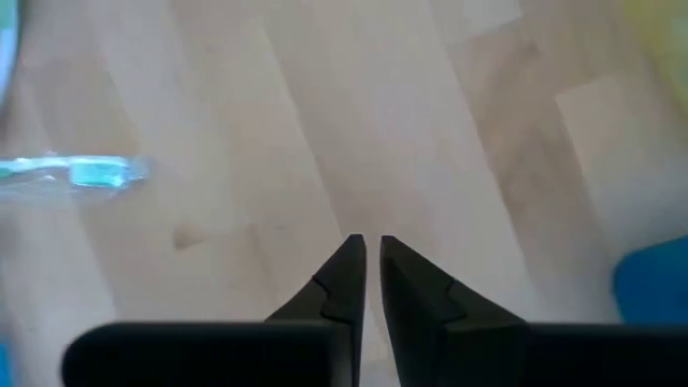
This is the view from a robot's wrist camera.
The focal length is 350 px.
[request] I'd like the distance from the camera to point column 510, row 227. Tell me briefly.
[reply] The distance between the lens and point column 510, row 227 is 0.201m.
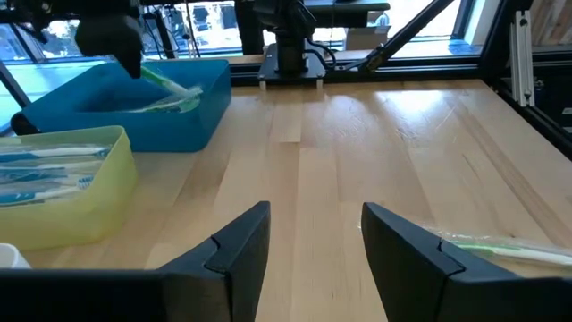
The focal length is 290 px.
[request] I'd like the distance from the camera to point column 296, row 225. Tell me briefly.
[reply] The distance between the lens and point column 296, row 225 is 0.297m.
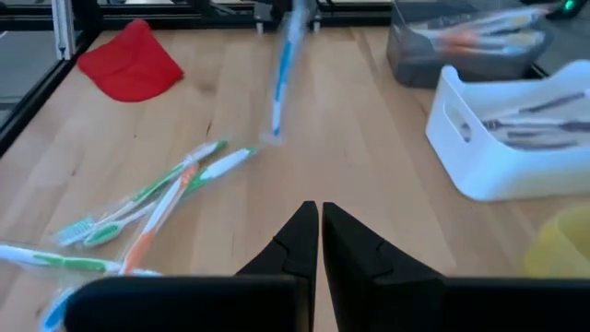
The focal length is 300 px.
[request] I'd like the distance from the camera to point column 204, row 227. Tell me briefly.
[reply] The distance between the lens and point column 204, row 227 is 0.284m.
